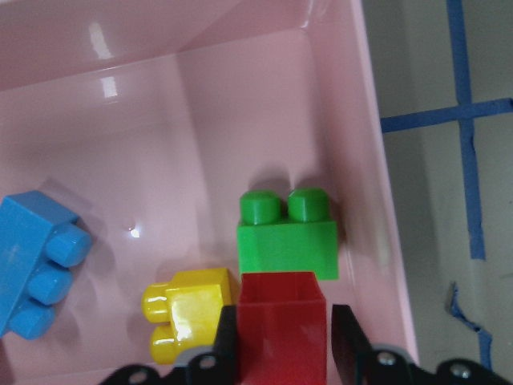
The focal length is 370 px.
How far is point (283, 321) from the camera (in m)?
0.130
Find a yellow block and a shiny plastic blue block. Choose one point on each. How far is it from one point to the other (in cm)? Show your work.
Yellow block: at (187, 302), depth: about 24.5 cm
Shiny plastic blue block: at (42, 241), depth: about 24.5 cm
Gap across the image: about 10.4 cm
Depth gap = 24.5 - 24.5 = 0.0 cm
Straight-line distance = sqrt(gap across the image^2 + depth gap^2) = sqrt(10.4^2 + 0.0^2) = 10.4 cm
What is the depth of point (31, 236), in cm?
24.5
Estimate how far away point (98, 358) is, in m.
0.287
